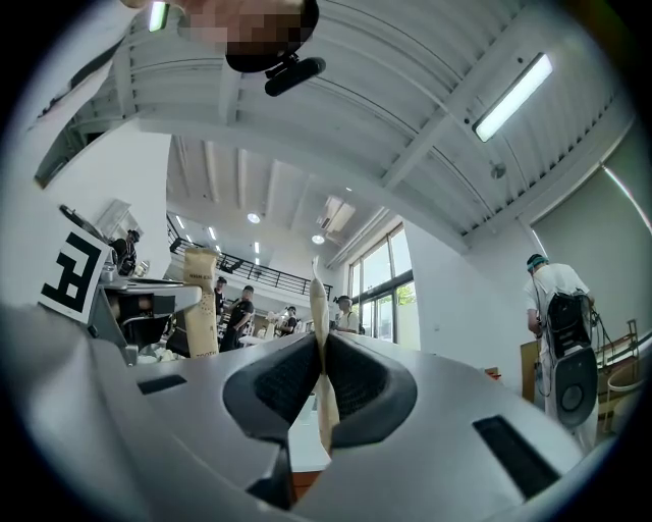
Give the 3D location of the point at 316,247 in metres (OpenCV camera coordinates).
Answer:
(-0.486, -0.483, 7.035)

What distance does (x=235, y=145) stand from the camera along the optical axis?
119.8cm

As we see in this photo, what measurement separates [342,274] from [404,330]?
11.314ft

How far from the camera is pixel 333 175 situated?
1.44 meters

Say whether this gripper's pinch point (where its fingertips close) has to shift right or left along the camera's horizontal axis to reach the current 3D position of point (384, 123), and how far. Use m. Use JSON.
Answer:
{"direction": "right", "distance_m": 0.550}

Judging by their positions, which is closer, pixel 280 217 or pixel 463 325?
pixel 463 325

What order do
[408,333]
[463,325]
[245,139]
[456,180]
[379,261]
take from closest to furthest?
1. [245,139]
2. [456,180]
3. [463,325]
4. [408,333]
5. [379,261]

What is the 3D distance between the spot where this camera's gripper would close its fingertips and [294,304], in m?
5.96

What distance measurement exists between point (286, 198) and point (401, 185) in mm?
4920

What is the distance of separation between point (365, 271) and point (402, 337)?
106.60 inches

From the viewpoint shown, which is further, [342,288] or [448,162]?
[342,288]

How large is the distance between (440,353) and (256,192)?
7340 mm

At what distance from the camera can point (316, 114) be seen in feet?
3.75

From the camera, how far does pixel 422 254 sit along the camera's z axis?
3010 millimetres

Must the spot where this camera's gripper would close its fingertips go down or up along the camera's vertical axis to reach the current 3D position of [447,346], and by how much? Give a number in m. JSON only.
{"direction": "down", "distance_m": 1.407}

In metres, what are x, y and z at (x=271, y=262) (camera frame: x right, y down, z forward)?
(-2.260, 0.196, 6.078)

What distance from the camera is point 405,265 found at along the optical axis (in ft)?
12.13

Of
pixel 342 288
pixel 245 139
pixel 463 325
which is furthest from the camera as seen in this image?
pixel 342 288

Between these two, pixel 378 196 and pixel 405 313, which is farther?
pixel 405 313

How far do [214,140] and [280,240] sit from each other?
18.034 feet

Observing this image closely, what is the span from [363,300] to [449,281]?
115.03 inches

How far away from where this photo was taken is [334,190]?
4.96 meters

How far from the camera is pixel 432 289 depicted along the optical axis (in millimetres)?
2573

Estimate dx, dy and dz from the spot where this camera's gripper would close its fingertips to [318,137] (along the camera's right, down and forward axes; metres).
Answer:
(-0.080, -1.280, 1.226)

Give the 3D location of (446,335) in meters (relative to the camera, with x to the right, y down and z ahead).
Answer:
(2.009, 1.312, 2.035)

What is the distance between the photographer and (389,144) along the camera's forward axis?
1289 mm

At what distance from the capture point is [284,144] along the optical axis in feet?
3.96
